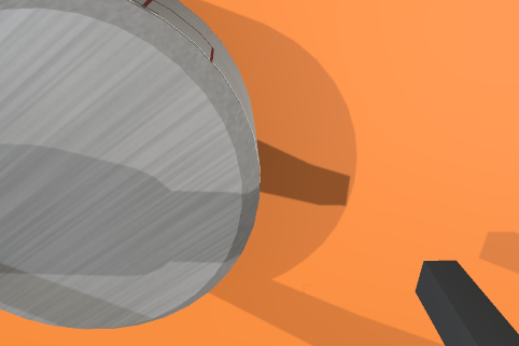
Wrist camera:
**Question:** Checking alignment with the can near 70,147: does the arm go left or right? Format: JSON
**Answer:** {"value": "left"}

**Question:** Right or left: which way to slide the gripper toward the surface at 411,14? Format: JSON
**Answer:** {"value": "right"}

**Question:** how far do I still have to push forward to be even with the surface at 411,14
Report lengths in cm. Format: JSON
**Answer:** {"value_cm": 3.4}

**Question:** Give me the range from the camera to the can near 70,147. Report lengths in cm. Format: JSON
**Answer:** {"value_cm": 10.0}

